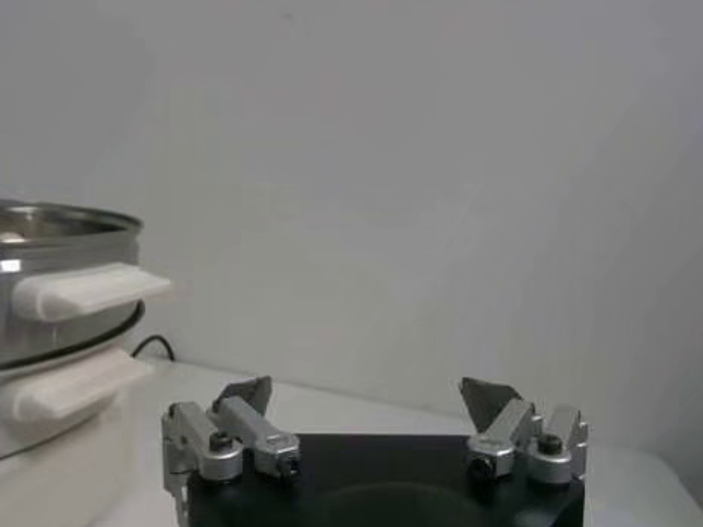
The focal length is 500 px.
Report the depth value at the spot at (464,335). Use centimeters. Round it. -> 58
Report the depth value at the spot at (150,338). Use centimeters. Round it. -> 69
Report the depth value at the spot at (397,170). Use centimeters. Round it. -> 57
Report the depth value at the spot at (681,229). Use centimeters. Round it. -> 50
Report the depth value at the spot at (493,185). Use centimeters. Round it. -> 54
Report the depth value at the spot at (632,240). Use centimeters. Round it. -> 51
